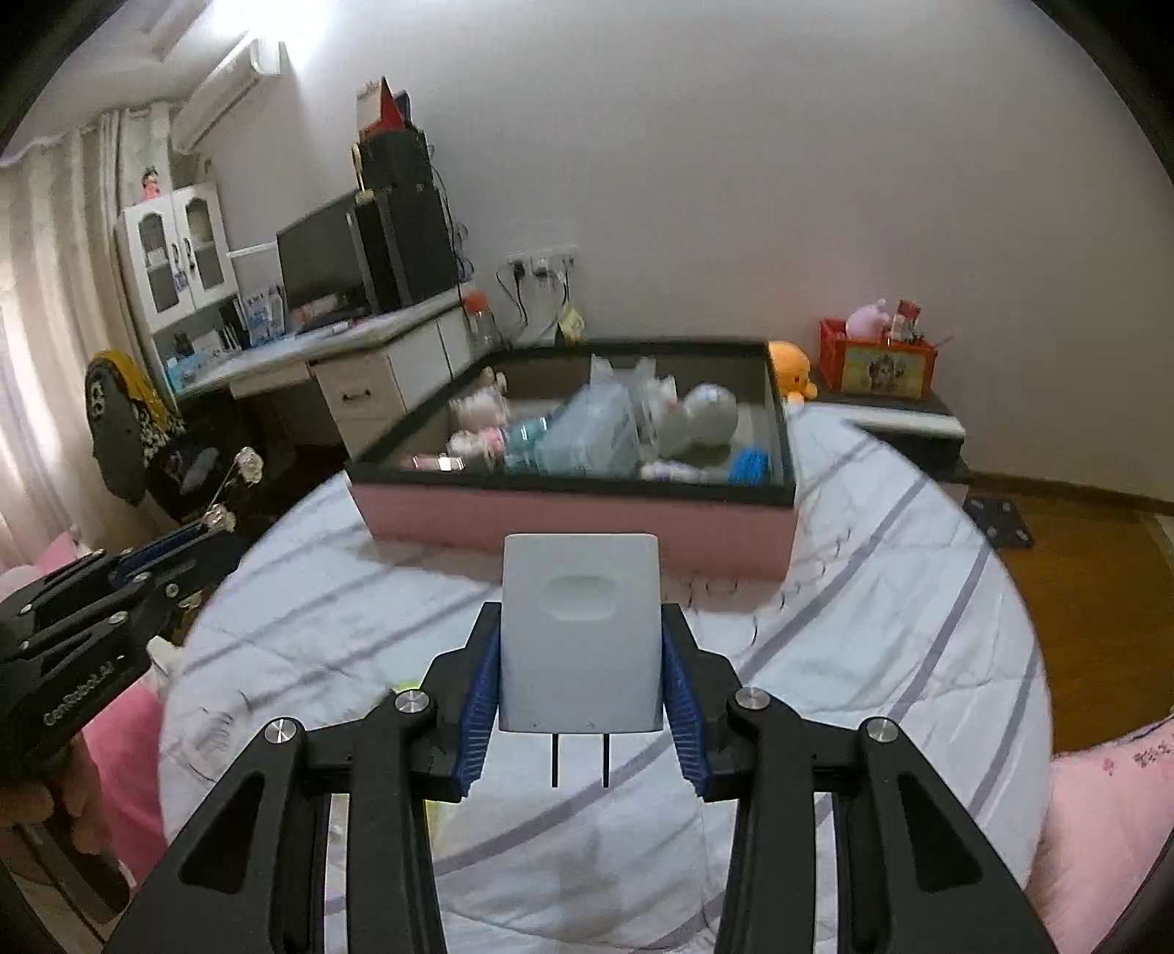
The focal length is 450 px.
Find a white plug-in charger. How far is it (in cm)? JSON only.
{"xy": [580, 597], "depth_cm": 10.4}
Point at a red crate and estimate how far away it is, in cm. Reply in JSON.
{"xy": [882, 369], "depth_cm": 96.1}
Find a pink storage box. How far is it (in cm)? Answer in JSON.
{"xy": [711, 528], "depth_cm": 21.3}
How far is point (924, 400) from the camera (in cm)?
96.0
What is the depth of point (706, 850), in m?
0.12
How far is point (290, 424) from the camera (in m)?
2.14
